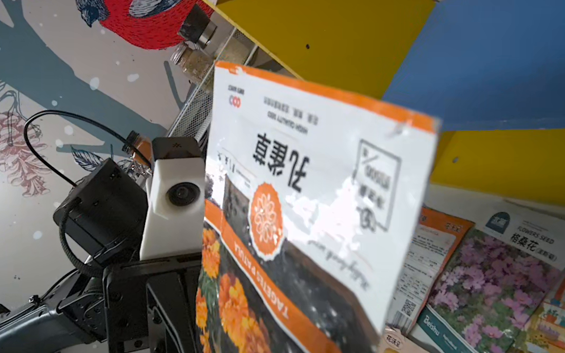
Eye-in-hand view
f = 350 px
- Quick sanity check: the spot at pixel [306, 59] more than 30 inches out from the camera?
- no
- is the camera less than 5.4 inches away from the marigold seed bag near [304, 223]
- yes
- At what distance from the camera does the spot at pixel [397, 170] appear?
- It's roughly 2.7 inches from the lens.
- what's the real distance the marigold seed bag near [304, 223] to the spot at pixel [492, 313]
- I'd say 14.3 inches.
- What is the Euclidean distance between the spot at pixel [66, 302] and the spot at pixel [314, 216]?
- Around 13.6 inches.
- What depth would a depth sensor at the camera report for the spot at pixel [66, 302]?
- The spot at pixel [66, 302] sits about 13.1 inches away.
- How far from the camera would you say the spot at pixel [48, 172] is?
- Somewhere near 27.4 inches.
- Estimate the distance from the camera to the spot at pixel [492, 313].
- It's about 14.6 inches away.
